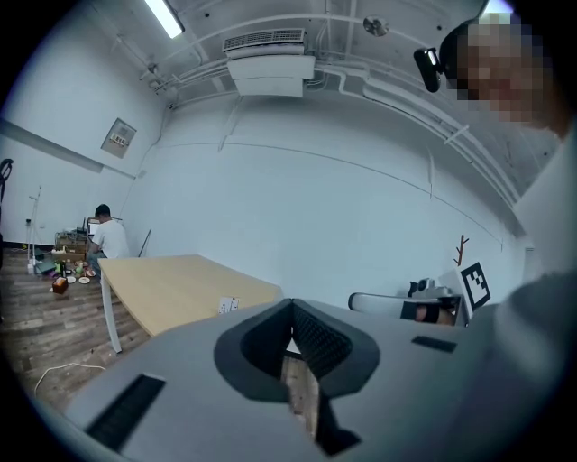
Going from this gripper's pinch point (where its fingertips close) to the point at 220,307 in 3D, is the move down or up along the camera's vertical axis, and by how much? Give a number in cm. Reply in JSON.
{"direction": "down", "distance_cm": 26.3}

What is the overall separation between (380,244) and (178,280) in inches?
62.19

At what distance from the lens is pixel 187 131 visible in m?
1.47

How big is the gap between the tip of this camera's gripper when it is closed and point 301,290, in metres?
1.17

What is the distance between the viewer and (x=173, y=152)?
1.47 meters

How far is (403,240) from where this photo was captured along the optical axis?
3.520 ft

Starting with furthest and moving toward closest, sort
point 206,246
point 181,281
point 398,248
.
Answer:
point 206,246 > point 398,248 > point 181,281

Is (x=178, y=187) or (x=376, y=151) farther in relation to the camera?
(x=178, y=187)

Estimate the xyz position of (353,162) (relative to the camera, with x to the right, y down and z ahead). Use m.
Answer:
(0.630, -0.672, 1.172)

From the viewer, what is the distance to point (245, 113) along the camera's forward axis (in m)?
1.38

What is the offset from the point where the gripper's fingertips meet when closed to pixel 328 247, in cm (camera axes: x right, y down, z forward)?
(33.9, 8.6, 105.4)

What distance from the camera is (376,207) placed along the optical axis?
112.6cm

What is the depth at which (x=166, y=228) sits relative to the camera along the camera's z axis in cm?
139.4

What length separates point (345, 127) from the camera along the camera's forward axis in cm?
120.6

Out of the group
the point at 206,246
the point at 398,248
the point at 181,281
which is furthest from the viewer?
the point at 206,246

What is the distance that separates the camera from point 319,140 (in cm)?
123.4

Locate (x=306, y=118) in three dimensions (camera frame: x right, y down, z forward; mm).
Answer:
(191, -1273, 1268)

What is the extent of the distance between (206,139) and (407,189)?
242.2cm

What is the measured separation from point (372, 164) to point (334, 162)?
390 millimetres

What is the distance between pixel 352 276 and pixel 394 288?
0.47m

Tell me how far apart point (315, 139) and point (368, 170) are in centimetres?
61.3

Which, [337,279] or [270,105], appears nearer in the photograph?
[337,279]

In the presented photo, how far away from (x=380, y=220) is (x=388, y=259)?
0.37 metres

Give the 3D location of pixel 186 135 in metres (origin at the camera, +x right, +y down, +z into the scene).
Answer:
(-1.505, -1.407, 1.465)

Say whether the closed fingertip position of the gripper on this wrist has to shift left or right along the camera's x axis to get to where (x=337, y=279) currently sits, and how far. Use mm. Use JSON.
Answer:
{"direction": "right", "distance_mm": 424}

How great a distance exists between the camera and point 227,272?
3.696ft
